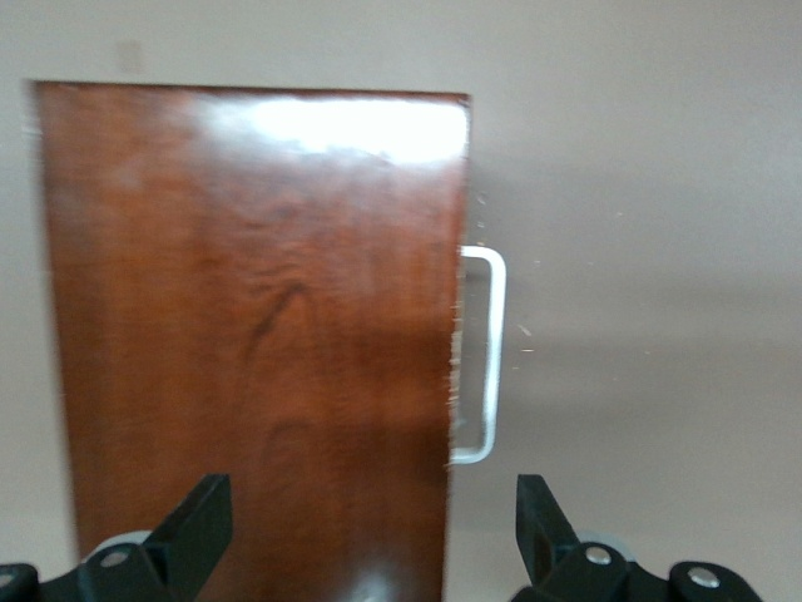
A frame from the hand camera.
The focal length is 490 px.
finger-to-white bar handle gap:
38.2 cm
